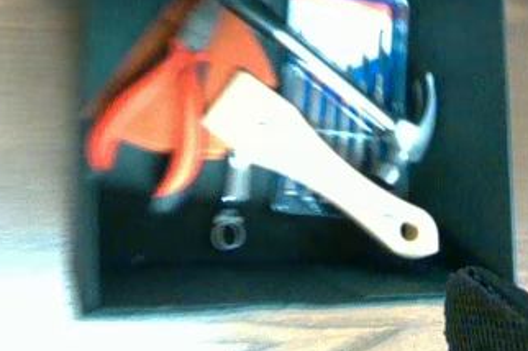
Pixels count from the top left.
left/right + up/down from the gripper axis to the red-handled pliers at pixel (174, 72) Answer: left by 6mm and down by 28mm
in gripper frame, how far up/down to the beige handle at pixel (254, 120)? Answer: down by 51mm
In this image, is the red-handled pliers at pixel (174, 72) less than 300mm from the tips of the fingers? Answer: yes
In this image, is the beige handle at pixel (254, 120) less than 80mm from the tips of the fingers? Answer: no
